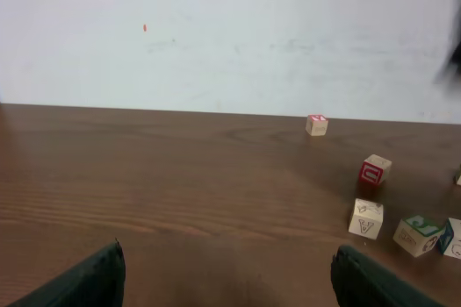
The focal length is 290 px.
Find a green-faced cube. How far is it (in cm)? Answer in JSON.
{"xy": [418, 236], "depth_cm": 29.1}
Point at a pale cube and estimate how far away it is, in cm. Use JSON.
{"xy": [366, 218], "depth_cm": 30.8}
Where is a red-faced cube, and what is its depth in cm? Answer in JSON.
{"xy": [375, 169], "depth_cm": 39.3}
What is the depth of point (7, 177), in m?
0.404
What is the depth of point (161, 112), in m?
0.612
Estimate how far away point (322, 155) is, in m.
0.470
